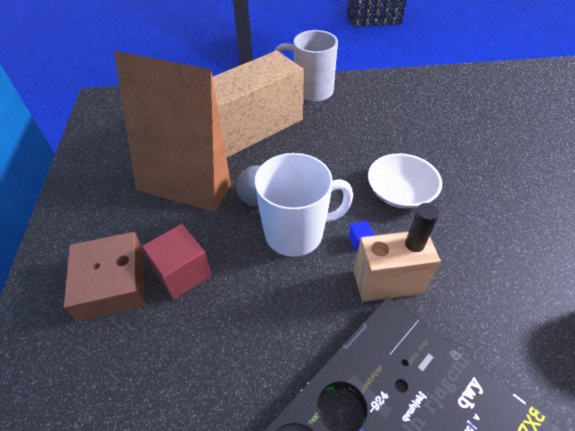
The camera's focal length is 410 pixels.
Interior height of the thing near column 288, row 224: 8.7 centimeters
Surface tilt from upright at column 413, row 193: 90 deg
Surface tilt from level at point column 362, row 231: 0 deg
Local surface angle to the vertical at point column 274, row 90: 0 deg
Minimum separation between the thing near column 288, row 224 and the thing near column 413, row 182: 5.0 centimeters
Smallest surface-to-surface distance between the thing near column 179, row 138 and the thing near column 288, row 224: 6.8 centimeters
